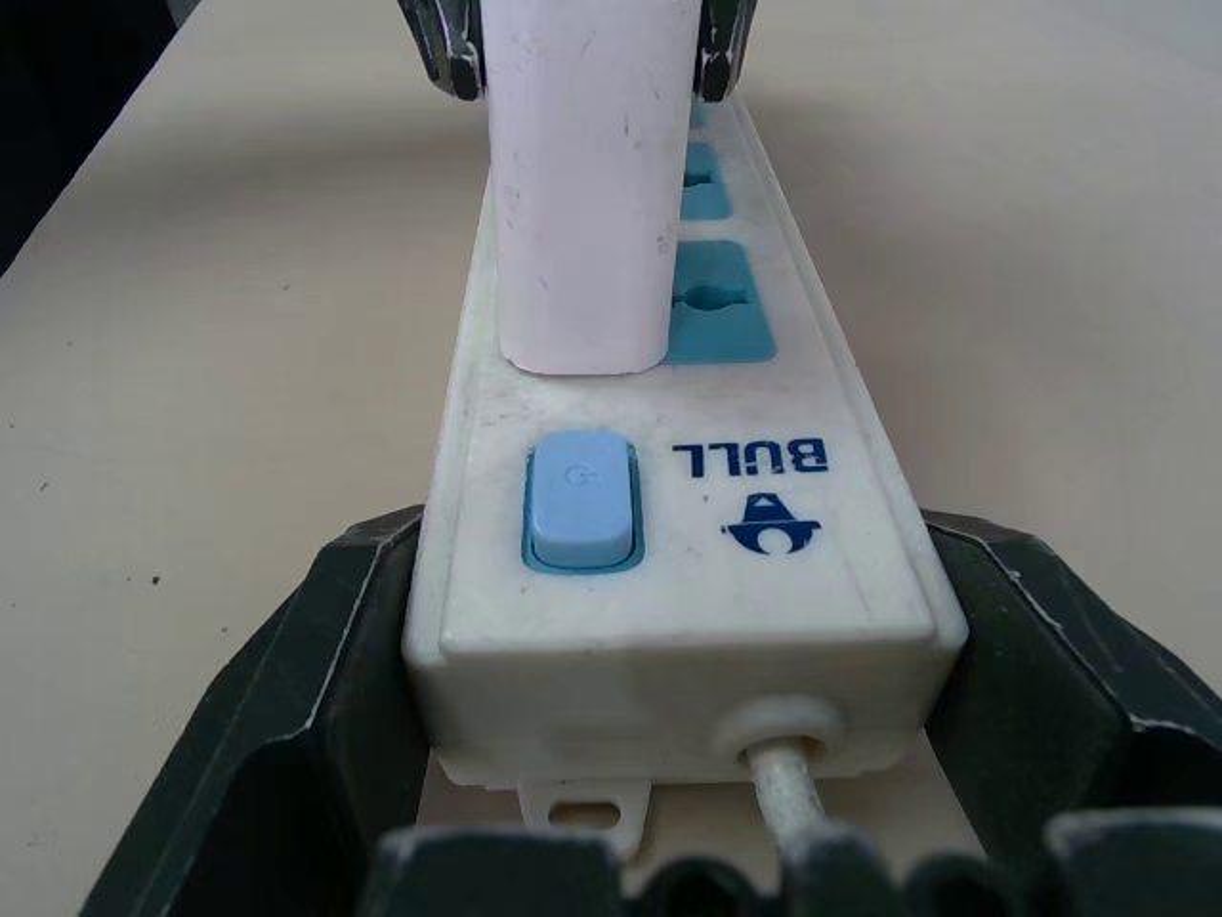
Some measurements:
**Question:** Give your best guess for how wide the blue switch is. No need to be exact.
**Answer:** ~12mm

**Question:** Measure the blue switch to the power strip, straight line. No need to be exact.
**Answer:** ~12mm

